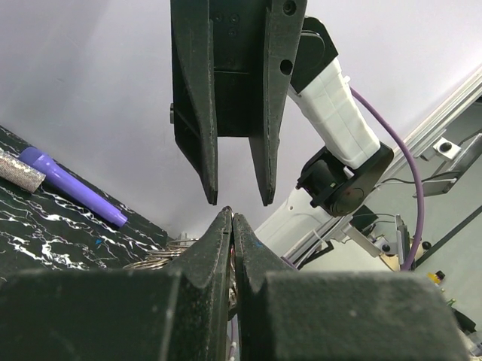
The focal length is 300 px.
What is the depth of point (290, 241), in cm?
50.4
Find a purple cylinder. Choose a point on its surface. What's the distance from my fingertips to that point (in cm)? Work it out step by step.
Where the fingertips would meet: at (231, 218), depth ≈ 14.9 cm
Purple cylinder: at (32, 157), depth ≈ 55.0 cm
Forward = object depth - fingertip depth = 55.0 - 14.9 = 40.1 cm
Right of the fingertips ≈ -38.0 cm
Down from the fingertips ≈ -6.6 cm
Total distance = √(forward² + right² + down²) = √(40.1² + (-38.0)² + (-6.6)²) = 55.6 cm
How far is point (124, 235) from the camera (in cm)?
63.6
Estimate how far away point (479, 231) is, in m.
2.601
